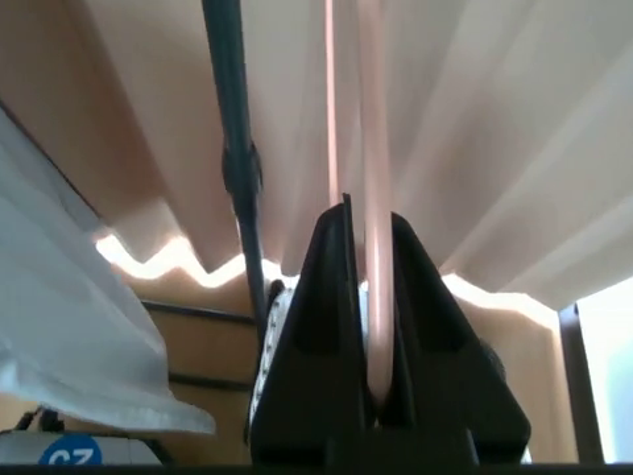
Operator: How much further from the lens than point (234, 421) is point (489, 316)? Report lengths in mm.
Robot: around 198 millimeters
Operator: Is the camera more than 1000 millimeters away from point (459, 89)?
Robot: no
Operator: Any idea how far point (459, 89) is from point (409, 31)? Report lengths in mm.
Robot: around 121 millimeters
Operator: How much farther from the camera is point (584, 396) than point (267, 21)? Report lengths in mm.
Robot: around 613 millimeters
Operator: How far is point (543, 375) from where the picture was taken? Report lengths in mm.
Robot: around 1125 millimeters
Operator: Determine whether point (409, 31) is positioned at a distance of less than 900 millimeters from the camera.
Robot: yes
